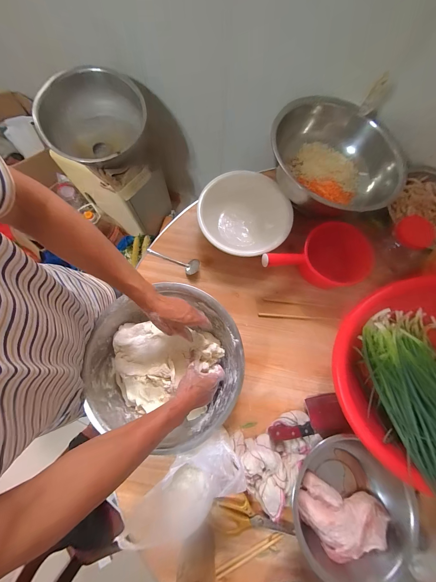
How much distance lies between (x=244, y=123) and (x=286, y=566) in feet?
3.81

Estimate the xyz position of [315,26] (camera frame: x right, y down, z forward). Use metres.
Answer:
(0.195, -0.529, 0.441)

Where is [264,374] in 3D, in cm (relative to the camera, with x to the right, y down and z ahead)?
(12.8, 23.0, 60.7)

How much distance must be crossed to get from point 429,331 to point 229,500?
2.184ft

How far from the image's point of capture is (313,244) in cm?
65.5

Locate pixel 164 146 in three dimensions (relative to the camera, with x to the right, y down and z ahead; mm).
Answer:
(-264, -708, 1082)

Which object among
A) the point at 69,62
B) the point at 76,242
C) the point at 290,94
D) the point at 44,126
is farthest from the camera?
the point at 44,126

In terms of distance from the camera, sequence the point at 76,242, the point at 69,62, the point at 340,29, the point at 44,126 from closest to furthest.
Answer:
1. the point at 76,242
2. the point at 340,29
3. the point at 69,62
4. the point at 44,126

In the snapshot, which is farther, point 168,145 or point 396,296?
point 168,145

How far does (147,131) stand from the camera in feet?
3.33

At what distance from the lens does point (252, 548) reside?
515 millimetres

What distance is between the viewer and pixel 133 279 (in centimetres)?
41.1

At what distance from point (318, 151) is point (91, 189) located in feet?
3.96

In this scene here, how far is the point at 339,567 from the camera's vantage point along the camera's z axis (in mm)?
469

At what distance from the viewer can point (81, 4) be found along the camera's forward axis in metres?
0.41

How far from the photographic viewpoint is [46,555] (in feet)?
2.27

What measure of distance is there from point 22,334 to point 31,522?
0.708 ft

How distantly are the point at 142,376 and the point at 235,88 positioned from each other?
2.377ft

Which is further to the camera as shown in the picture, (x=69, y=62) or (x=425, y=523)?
(x=69, y=62)

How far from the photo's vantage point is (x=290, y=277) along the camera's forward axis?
0.68 meters

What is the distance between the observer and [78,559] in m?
0.73

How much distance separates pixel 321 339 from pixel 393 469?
295 millimetres
